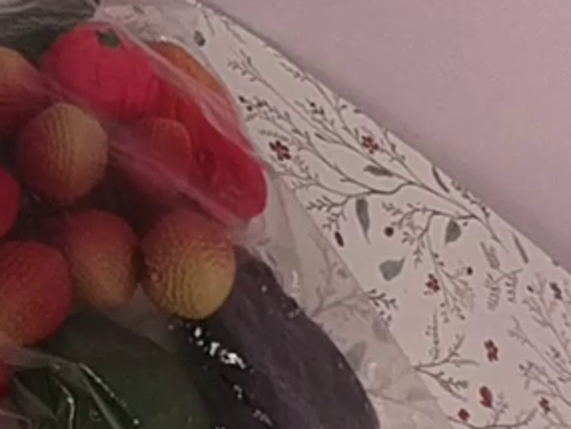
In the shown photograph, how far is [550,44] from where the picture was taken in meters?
0.45

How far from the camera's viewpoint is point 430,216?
0.50m

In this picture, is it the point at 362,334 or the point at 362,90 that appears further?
the point at 362,90

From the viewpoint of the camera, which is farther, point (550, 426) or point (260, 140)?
point (550, 426)

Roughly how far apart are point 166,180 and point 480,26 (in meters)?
0.29

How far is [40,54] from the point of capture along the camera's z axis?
277 millimetres

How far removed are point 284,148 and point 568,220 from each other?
0.31m

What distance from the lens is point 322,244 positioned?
40.7 centimetres

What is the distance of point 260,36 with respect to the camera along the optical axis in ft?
1.54

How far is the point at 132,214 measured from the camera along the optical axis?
0.802ft

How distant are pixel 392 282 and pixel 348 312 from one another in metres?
0.05

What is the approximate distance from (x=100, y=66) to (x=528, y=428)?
1.274 ft

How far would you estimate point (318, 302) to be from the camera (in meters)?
0.39

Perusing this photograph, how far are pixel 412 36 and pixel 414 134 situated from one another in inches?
3.75

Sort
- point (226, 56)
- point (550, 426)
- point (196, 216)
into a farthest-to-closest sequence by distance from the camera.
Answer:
point (550, 426) > point (226, 56) > point (196, 216)

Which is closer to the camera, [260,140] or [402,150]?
[260,140]

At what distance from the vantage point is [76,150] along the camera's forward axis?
24.1 cm

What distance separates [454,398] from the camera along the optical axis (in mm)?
426

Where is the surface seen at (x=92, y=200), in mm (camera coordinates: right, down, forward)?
(-70, -5, 242)

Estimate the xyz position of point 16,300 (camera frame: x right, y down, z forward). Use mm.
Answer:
(-89, 29, 212)

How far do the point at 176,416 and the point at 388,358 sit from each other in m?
0.20

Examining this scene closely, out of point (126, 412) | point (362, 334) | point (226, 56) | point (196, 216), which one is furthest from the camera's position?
point (226, 56)

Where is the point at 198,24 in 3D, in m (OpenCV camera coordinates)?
(-0.056, -0.125, 0.433)
